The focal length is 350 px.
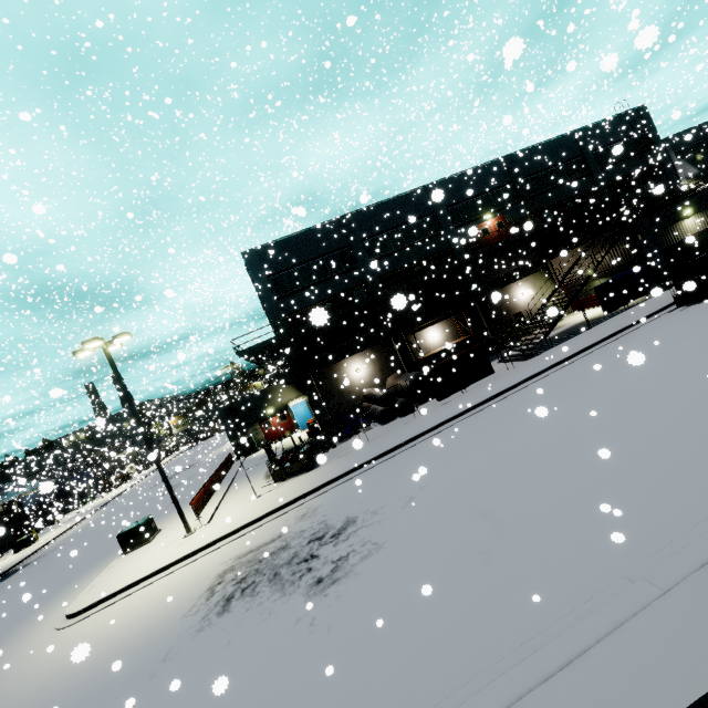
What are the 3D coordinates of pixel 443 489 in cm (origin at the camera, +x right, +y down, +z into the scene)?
(276, 420, 1096)

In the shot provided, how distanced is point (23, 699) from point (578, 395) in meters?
19.7

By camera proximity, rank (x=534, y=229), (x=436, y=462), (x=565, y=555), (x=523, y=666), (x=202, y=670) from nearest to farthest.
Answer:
(x=523, y=666) < (x=565, y=555) < (x=202, y=670) < (x=436, y=462) < (x=534, y=229)

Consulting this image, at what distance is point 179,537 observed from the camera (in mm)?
17141

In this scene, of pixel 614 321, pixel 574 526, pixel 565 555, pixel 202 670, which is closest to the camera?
pixel 565 555

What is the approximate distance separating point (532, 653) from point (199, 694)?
262 inches

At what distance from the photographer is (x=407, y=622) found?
262 inches

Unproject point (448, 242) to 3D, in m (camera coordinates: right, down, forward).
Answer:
(7.96, -9.36, 29.80)

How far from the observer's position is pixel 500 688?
459 cm

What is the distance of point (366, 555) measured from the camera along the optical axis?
9320 mm

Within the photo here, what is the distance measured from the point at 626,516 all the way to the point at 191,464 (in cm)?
4980

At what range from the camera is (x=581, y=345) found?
1902cm

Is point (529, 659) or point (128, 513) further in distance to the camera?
point (128, 513)

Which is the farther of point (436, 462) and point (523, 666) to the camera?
point (436, 462)

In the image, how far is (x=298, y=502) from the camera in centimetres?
1519

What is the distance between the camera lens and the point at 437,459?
43.9ft

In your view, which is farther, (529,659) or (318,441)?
(318,441)

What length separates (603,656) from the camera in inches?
176

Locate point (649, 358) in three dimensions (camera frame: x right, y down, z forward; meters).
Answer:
(11.59, 0.20, 13.87)

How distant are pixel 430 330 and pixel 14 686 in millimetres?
27502

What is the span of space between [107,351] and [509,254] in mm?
28600

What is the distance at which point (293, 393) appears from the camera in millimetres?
34656

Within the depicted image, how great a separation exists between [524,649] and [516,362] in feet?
63.8
